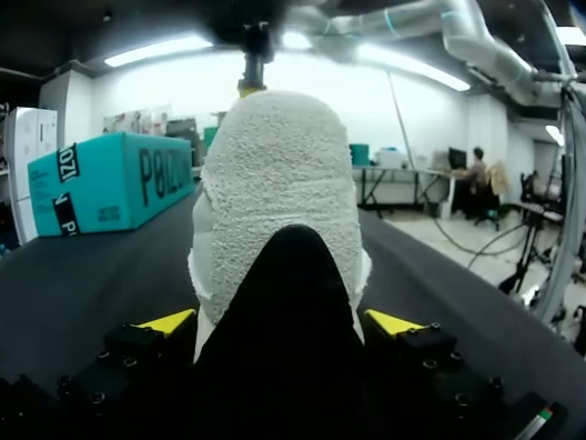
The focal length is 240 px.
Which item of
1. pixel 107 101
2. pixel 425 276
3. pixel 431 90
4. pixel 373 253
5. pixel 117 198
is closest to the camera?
pixel 425 276

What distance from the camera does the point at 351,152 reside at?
2.813m

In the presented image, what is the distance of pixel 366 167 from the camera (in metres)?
2.819

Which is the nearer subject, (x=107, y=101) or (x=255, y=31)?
(x=255, y=31)

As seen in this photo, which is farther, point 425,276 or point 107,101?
point 107,101

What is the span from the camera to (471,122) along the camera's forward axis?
11.225ft

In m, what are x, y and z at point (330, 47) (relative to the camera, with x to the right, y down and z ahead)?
(0.565, -2.488, 2.683)

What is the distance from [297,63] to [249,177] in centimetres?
353.5

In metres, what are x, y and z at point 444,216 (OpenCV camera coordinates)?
(2.421, -0.082, 3.186)

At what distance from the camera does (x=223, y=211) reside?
0.084 m

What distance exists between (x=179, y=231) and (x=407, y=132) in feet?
12.731

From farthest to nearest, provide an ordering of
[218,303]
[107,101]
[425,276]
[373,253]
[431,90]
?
[431,90], [107,101], [373,253], [425,276], [218,303]

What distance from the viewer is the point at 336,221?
8.6cm

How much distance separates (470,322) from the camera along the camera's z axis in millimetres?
116

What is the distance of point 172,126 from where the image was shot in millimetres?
2368

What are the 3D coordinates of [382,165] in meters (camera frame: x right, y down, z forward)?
(1.198, -0.738, 2.927)

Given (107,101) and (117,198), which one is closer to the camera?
(117,198)

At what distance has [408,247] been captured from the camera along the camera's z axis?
25.2cm

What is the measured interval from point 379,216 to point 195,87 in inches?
124.41

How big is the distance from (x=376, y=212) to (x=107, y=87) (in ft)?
15.455

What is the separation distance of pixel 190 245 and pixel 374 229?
245 millimetres

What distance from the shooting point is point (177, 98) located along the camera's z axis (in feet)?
8.719

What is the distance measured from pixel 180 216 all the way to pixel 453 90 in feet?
16.579
